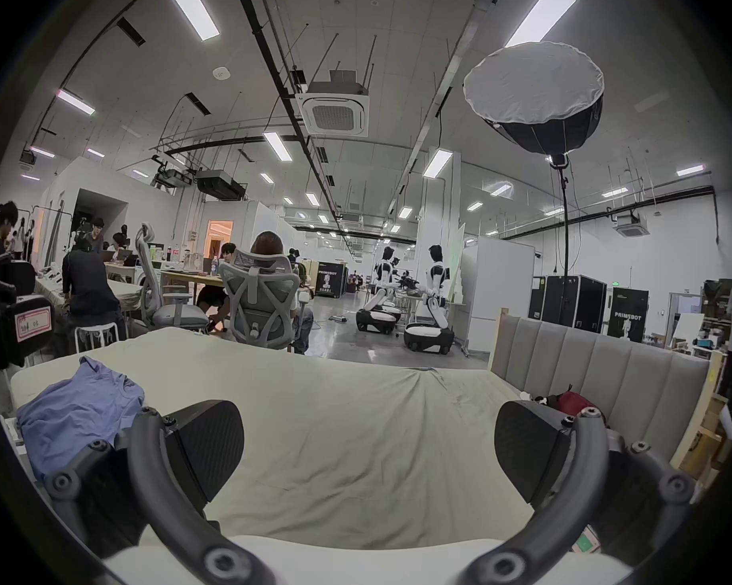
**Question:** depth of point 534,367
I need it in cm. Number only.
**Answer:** 78.8

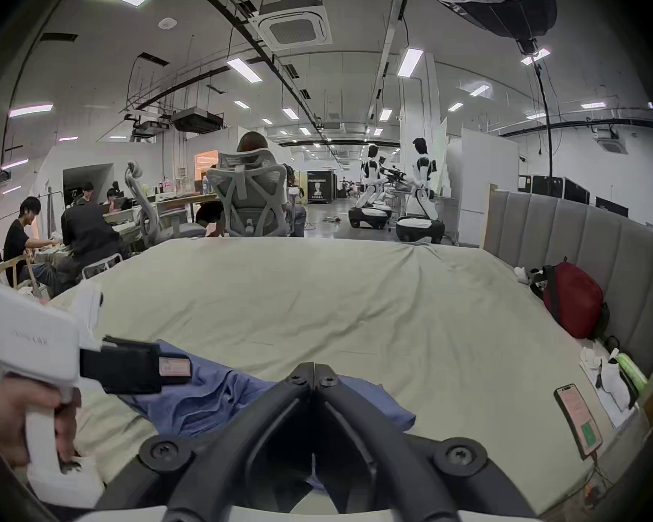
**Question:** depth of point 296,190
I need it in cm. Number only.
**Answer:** 171.4

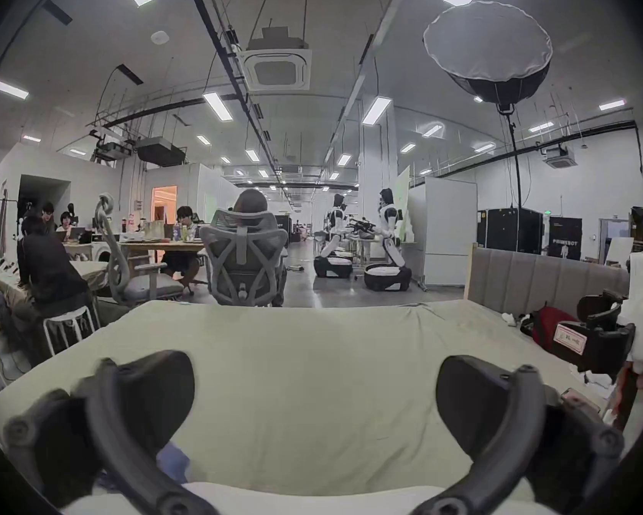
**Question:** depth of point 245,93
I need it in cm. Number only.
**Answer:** 358.4

